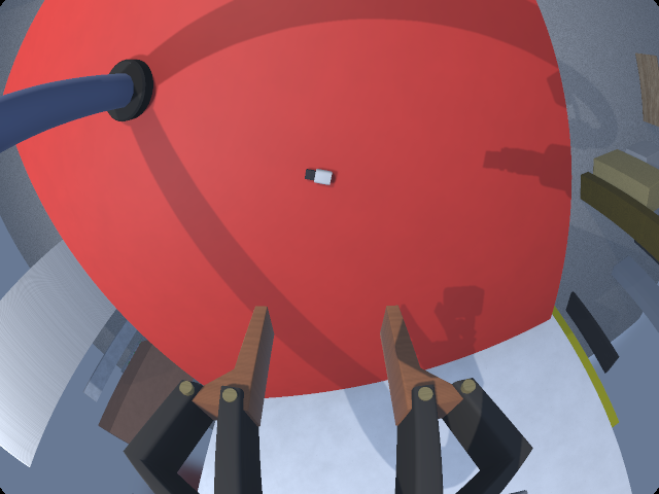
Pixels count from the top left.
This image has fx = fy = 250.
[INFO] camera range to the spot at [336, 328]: 453 mm
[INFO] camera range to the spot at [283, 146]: 283 mm
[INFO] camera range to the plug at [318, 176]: 293 mm
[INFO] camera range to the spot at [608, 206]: 849 mm
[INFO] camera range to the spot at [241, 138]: 277 mm
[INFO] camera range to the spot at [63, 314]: 612 mm
